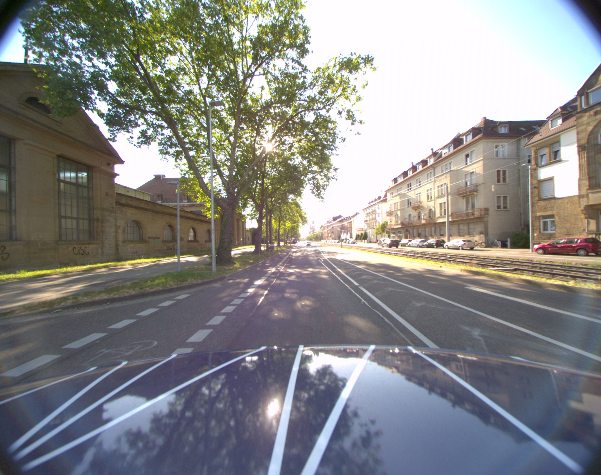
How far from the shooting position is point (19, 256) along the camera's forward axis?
10.8 m

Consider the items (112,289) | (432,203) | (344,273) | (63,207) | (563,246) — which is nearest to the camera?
(112,289)

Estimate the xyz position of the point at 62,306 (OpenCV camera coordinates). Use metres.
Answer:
(-6.08, 1.70, 5.36)

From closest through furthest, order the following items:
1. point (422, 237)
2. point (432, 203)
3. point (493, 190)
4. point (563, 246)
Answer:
point (563, 246), point (493, 190), point (432, 203), point (422, 237)

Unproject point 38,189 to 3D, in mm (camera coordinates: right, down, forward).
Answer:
(-14392, -2760, 11545)

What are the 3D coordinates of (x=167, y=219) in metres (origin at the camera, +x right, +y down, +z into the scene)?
(-14.73, -2.24, 23.15)

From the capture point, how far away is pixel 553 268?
11.5 meters

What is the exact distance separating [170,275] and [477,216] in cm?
3769

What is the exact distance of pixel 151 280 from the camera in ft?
29.5

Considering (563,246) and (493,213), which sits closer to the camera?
(563,246)

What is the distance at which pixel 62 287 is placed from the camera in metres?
7.69

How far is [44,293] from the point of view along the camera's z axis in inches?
268

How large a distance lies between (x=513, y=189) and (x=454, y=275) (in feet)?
106

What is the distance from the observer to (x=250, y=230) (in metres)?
62.3

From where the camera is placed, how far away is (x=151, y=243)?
67.7ft

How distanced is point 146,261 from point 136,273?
20.4 ft

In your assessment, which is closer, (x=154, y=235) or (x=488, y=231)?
(x=154, y=235)

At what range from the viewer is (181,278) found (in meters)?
9.19

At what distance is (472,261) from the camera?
15.0 metres

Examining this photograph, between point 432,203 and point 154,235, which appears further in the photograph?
point 432,203

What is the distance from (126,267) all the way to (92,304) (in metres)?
9.39

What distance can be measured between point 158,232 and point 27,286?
1464 centimetres

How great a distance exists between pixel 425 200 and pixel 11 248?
52508mm
